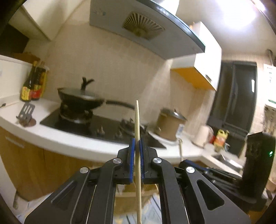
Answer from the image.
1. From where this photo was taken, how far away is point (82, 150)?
around 33.9 cm
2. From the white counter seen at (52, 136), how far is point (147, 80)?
around 93.1 cm
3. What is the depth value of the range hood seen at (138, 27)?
around 61.8 cm
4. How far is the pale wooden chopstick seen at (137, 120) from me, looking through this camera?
around 14.6 cm
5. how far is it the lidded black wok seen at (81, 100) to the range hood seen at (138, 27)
around 67.6 cm
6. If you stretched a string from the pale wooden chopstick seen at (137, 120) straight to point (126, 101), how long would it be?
around 86.1 cm
